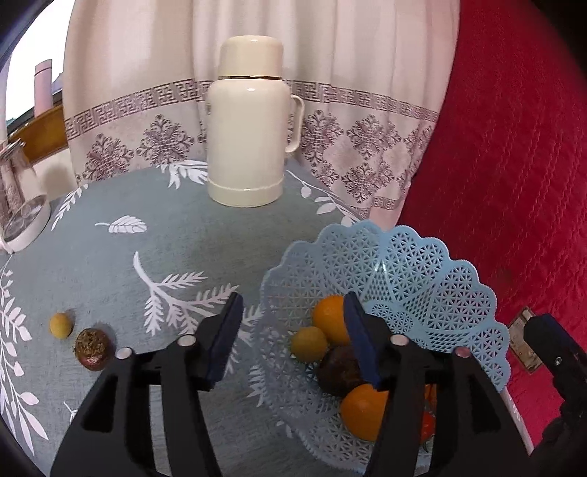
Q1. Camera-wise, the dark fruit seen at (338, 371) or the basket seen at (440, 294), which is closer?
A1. dark fruit

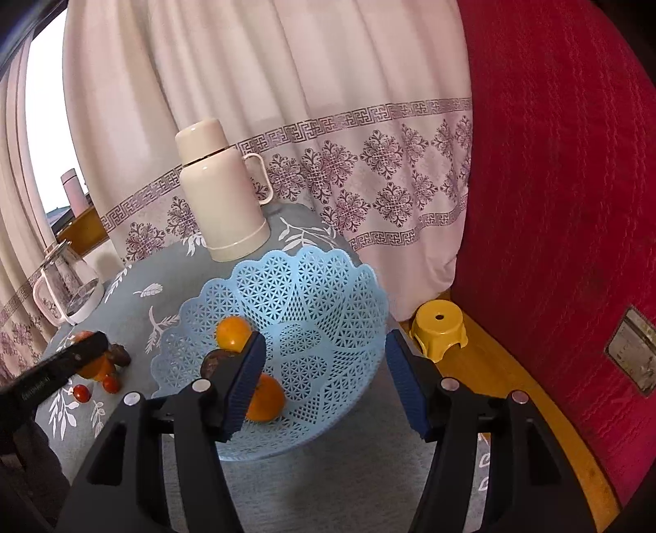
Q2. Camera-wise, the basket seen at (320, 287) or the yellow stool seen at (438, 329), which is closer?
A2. basket

